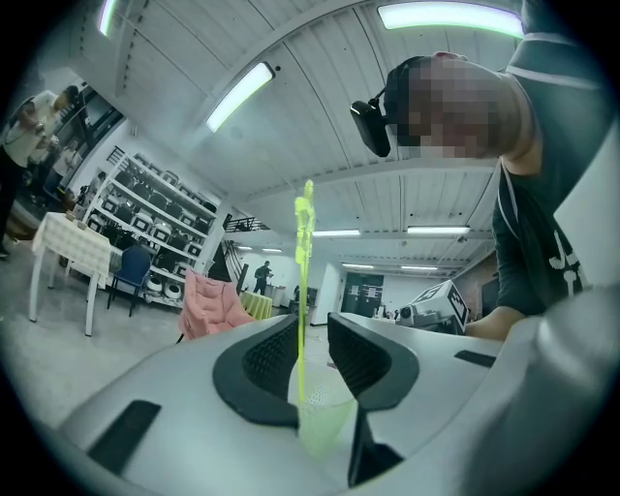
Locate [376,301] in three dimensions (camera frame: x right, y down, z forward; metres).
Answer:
(2.387, 2.109, 4.992)

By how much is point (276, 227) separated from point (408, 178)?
3.681m

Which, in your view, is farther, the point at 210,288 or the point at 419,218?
the point at 419,218

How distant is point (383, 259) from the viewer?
502.6 centimetres

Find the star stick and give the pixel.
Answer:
(305, 232)

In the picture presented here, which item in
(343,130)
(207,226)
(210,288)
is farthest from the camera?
(207,226)

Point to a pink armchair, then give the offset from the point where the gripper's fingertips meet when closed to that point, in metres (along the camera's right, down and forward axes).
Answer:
(214,306), offset (-1.008, 0.578, 1.167)

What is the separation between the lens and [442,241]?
10.246 feet

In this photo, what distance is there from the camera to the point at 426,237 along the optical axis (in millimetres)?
2991

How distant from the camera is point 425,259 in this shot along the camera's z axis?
4.319 m

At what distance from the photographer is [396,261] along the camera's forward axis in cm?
479.3

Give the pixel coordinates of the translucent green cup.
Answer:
(322, 423)

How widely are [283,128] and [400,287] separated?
6.008 m

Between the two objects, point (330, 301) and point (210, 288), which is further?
point (330, 301)

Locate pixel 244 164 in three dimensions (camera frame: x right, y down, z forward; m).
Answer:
(-1.258, -1.515, 2.390)

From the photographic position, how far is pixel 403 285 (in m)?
5.005

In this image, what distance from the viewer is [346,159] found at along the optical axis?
1.946 m

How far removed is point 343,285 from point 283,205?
382.7cm

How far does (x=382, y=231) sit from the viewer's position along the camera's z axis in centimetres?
347.1

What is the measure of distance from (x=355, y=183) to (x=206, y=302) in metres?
2.659
